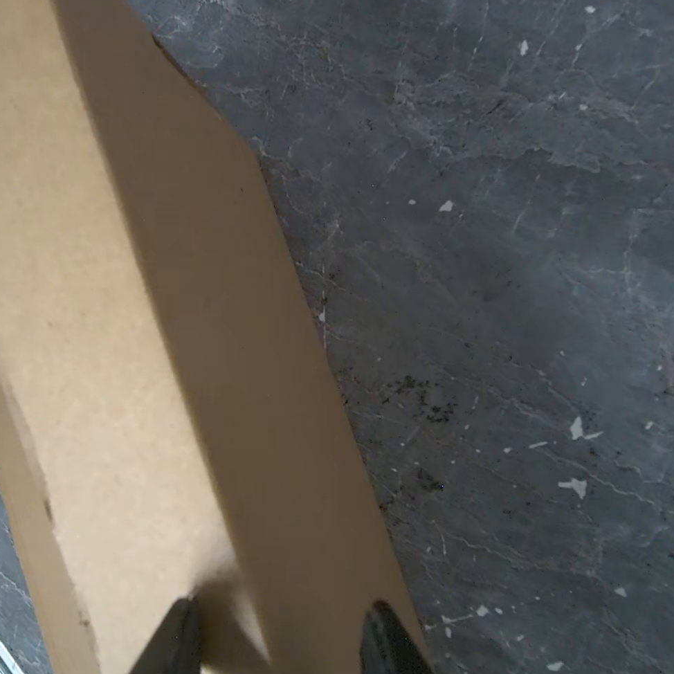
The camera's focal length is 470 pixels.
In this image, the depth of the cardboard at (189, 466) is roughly 4 inches.
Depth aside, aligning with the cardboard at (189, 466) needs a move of 1 inch left and 1 inch up.
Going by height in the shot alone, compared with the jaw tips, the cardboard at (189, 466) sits higher.
